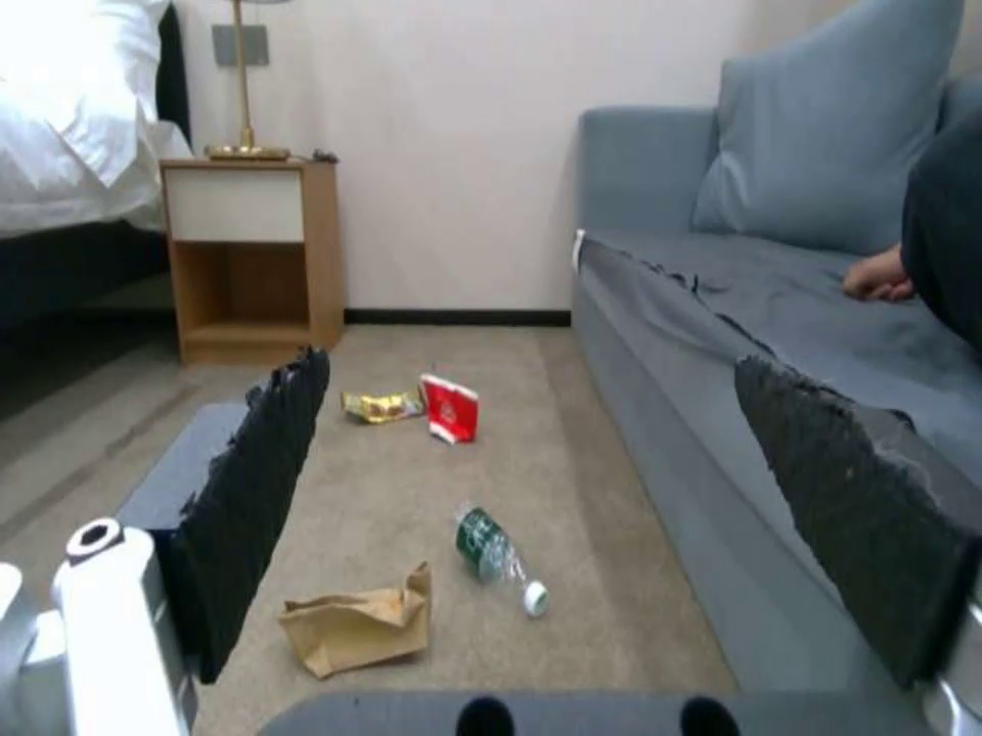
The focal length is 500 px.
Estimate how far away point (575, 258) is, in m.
1.484
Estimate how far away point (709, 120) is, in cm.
156.4
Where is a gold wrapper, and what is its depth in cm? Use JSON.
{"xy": [373, 410], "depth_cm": 119.2}
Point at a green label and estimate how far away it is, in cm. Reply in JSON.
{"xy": [476, 533], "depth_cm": 72.9}
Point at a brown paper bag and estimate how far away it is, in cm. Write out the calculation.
Location: (339, 632)
Endpoints: (292, 643), (430, 604)
Apparent size = √((430 − 292)² + (643 − 604)²) = 143 px
Actual size ≈ 16.8 cm
Depth = focal length × actual size / apparent size = 500 × 16.8 / 143 = 58.7 cm
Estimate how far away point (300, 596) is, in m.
0.713
